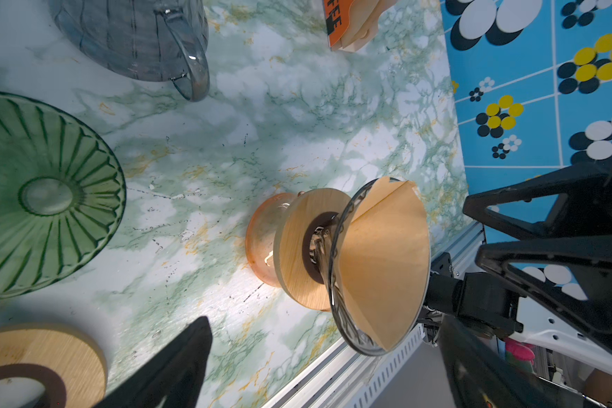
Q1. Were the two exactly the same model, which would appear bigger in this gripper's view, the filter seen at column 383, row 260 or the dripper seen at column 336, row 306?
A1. the dripper

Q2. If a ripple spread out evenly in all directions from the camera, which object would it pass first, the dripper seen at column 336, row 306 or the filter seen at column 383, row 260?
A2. the dripper

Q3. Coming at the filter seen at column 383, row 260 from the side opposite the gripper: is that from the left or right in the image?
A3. right

